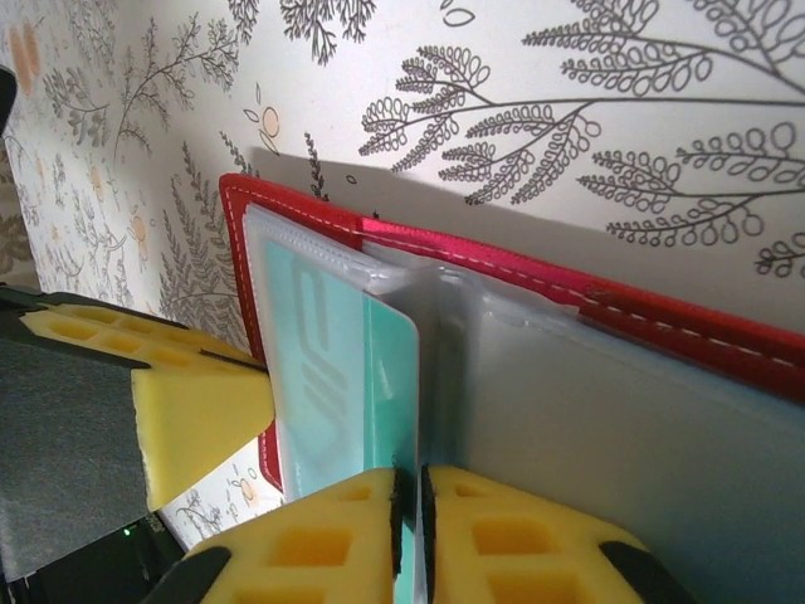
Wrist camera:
<question>What's the left/right, up/down, in/out move that gets the jaws onto the teal credit card at pixel 342,351? No need to be exact.</question>
<answer>That's 1 cm to the left, 2 cm up and 2 cm forward.</answer>
<question>What's the left/right, up/down, in/out move that gets the jaws onto the red cover at pixel 761,355? No need to be exact.</question>
<answer>That's 4 cm to the right, 4 cm up and 2 cm back.</answer>
<question>What's the left/right, up/down, in/out move that gets the jaws onto the wallet at pixel 644,409? No need to be exact.</question>
<answer>That's 3 cm to the right, 3 cm up and 2 cm back.</answer>
